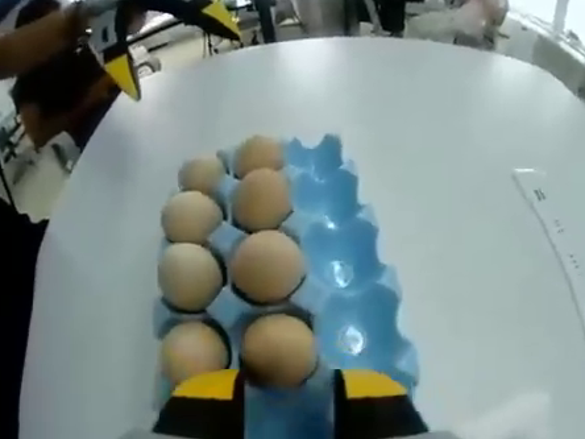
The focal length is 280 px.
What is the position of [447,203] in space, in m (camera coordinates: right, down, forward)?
(0.134, -0.016, 0.214)

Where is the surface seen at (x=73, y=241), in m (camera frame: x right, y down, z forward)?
(-0.237, 0.019, 0.231)

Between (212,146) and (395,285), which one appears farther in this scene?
(212,146)

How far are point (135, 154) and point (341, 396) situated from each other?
34.2 cm

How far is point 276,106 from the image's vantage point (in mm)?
327

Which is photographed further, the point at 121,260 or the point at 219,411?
the point at 121,260

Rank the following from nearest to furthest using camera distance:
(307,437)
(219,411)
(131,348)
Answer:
(219,411) → (307,437) → (131,348)

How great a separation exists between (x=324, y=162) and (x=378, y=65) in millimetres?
294

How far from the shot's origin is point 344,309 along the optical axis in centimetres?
14.8

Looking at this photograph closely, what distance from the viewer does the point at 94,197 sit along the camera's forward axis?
269 millimetres

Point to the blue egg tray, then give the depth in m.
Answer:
[312, 252], 0.164 m

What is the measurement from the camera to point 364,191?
0.748 feet

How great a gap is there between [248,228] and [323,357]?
0.294ft

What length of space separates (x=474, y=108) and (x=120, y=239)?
46.4cm

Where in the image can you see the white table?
(482, 153)

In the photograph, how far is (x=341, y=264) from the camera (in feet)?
0.55

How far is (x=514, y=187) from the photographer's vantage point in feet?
0.72

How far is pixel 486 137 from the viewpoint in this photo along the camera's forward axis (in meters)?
0.27

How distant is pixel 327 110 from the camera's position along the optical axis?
310 millimetres
